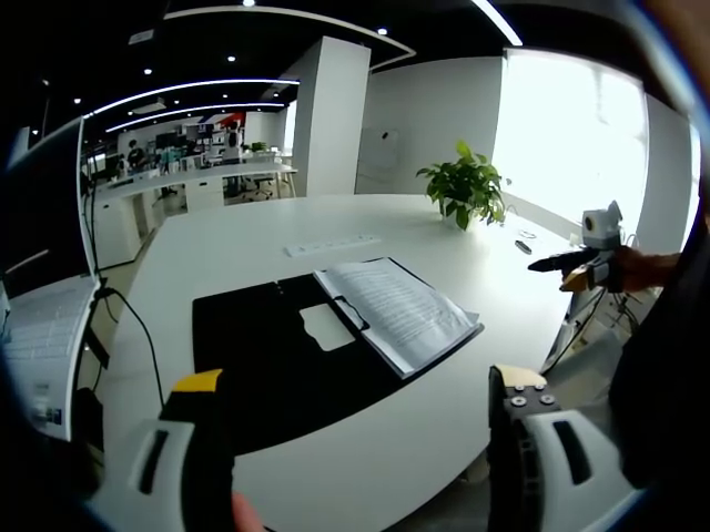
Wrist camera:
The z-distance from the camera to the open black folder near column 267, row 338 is 338 millimetres.
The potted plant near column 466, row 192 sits 826 millimetres from the camera.
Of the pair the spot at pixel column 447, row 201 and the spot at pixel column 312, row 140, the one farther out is the spot at pixel column 312, row 140.
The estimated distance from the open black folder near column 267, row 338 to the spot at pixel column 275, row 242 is 374 millimetres.
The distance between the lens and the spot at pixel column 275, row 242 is 650 millimetres.
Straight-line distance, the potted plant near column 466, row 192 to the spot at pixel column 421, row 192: 2336 millimetres.
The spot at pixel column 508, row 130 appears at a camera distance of 1823 millimetres.
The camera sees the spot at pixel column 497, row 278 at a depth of 591 millimetres.
